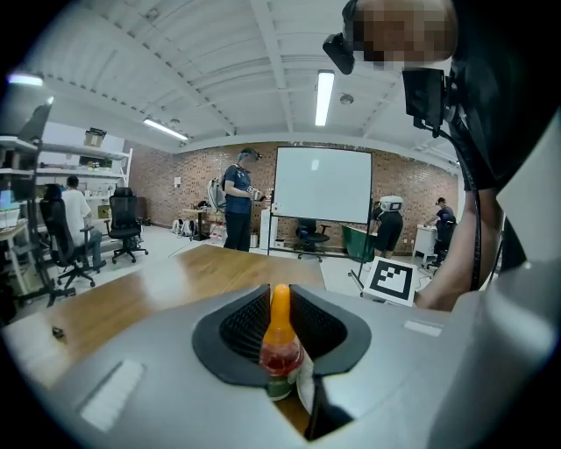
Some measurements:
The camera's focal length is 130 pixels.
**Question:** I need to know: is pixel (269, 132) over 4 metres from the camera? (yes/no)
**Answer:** no

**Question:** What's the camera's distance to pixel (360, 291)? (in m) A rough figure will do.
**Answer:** 1.50

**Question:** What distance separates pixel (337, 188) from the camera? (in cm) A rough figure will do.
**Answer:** 151

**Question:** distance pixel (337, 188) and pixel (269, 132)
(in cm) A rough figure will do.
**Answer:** 251

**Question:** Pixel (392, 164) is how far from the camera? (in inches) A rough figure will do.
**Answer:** 98

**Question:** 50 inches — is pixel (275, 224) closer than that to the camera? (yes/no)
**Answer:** no

